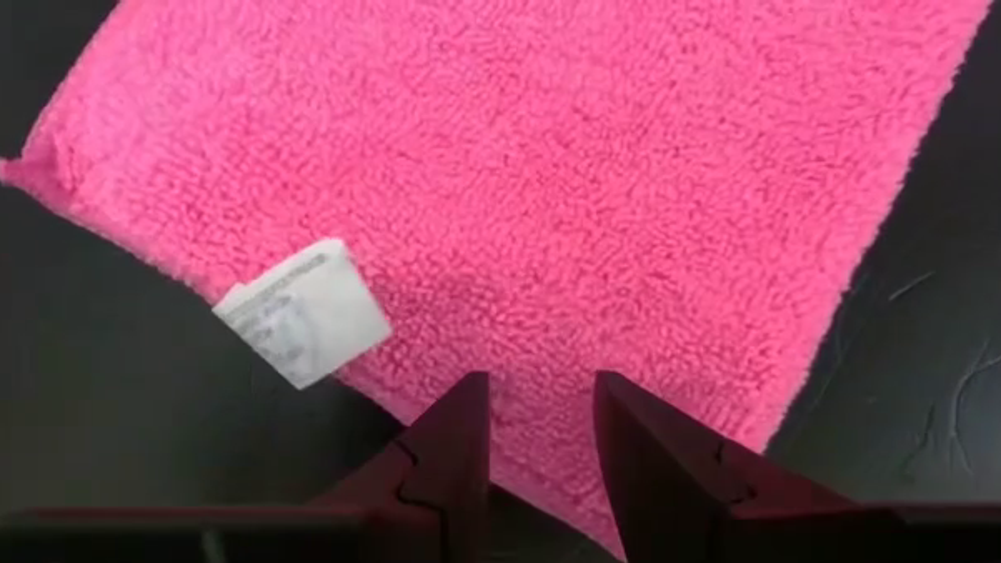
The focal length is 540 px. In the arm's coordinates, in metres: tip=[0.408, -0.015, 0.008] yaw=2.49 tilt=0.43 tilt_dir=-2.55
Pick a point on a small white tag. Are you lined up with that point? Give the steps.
Small white tag: pixel (285, 302)
Going straight down, the gripper lands at: (535, 394)
Offset right in the image ≈ -0.053 m
Offset up in the image ≈ 0.020 m
Image right, in the arm's axes = (cos(yaw), sin(yaw)) = (cos(2.49), sin(2.49)) = (-0.795, 0.606)
Image up, in the arm's axes = (-sin(yaw), cos(yaw)) = (-0.606, -0.795)
Move = offset right × image right + offset up × image up = -0.053 × (-0.795, 0.606) + 0.020 × (-0.606, -0.795) = (0.030, -0.048) m
Target = tip + move = (0.408, -0.015) + (0.030, -0.048) = (0.438, -0.063) m
Distance to move = √(0.030² + (-0.048)²) = 0.057 m
Lined up (within 0.02 m)? 0.057 ≥ 0.02, so no
